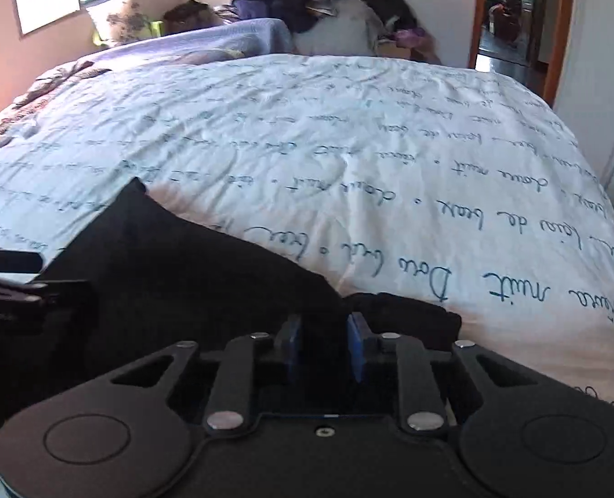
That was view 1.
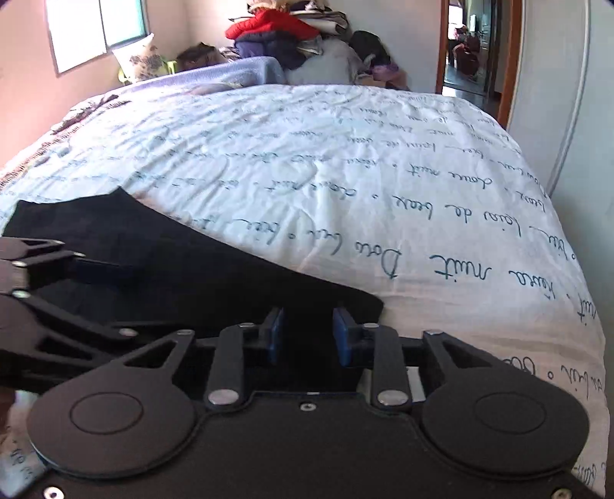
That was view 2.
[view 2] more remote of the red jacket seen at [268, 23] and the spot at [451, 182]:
red jacket seen at [268, 23]
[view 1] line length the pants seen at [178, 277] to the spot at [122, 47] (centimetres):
184.8
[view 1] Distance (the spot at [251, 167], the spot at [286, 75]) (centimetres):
31.6
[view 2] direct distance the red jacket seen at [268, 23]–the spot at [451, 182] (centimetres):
204.7
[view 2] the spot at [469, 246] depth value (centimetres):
19.2
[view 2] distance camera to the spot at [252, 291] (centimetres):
17.9
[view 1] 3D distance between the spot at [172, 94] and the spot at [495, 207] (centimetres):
55.5
